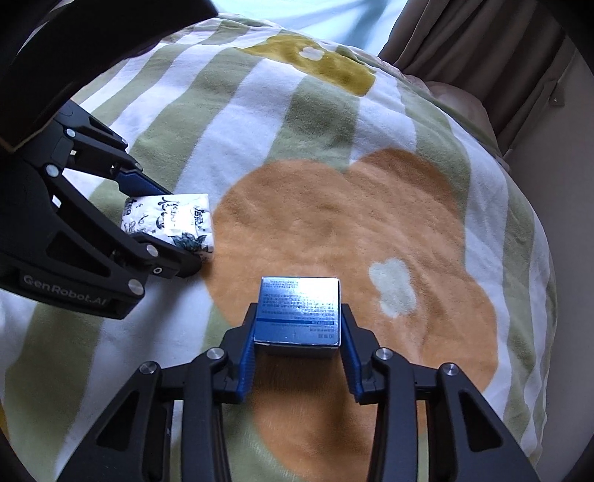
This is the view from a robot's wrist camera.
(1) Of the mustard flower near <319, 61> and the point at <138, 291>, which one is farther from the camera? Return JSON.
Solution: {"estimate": "mustard flower near <319, 61>"}
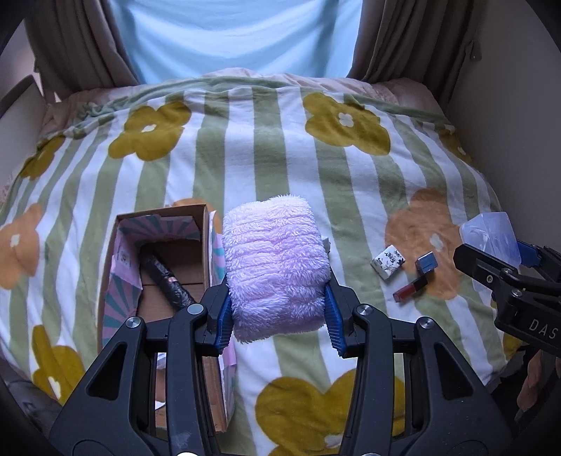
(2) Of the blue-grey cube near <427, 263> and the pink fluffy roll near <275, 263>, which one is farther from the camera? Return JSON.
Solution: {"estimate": "blue-grey cube"}
